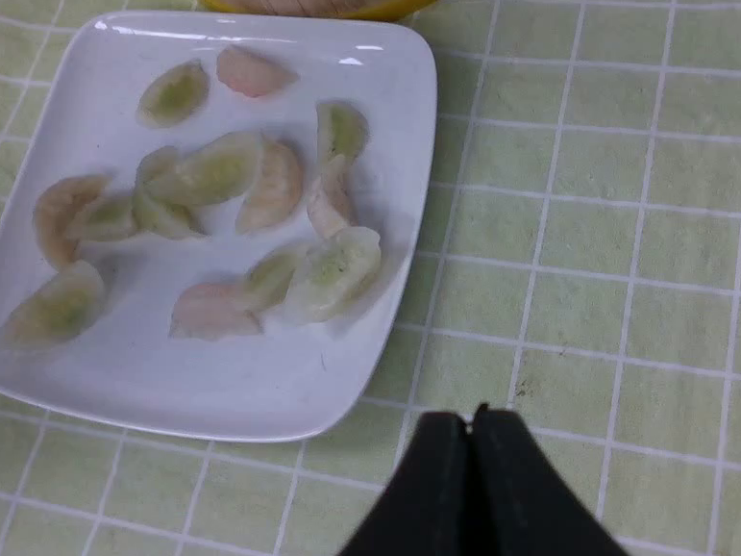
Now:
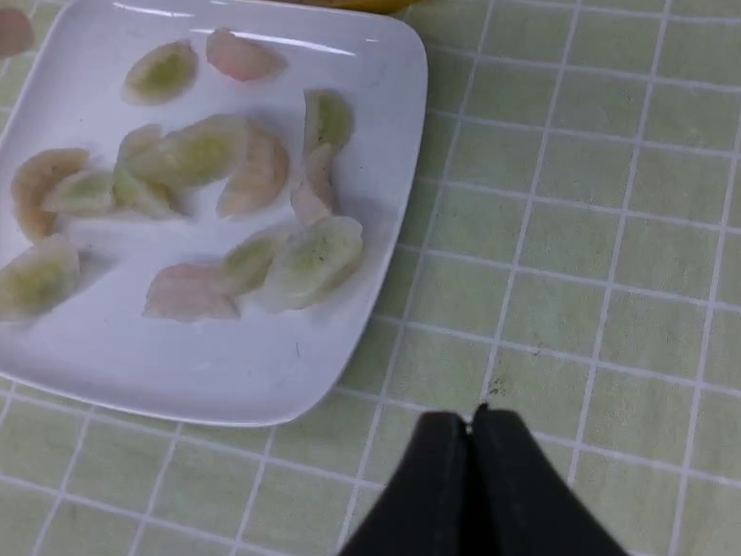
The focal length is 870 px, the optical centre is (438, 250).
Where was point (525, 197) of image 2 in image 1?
[541, 196]
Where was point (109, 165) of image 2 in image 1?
[127, 190]
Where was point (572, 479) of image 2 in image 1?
[605, 477]
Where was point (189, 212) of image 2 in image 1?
[208, 230]
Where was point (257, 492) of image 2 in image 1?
[290, 507]
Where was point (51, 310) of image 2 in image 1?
[78, 336]
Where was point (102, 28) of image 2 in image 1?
[113, 54]
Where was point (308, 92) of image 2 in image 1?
[320, 105]
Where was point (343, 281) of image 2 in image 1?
[364, 291]
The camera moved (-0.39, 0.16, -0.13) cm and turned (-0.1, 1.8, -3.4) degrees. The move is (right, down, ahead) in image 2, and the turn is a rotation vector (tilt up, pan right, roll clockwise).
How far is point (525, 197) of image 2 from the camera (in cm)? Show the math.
In image 1: (541, 196)
Lens distortion: small
Without the rotation = (541, 196) rotated by (0.1, -1.8, 3.4) degrees = (516, 200)
Shift in x = 516 - 525 = -9 px, too small to triangulate
Estimated depth ≈ 45.0 cm
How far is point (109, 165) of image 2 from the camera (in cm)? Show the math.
In image 1: (127, 190)
Lens distortion: small
Without the rotation = (127, 190) rotated by (0.1, -1.8, 3.4) degrees = (100, 168)
Shift in x = 100 - 109 = -9 px, too small to triangulate
Estimated depth ≈ 48.9 cm
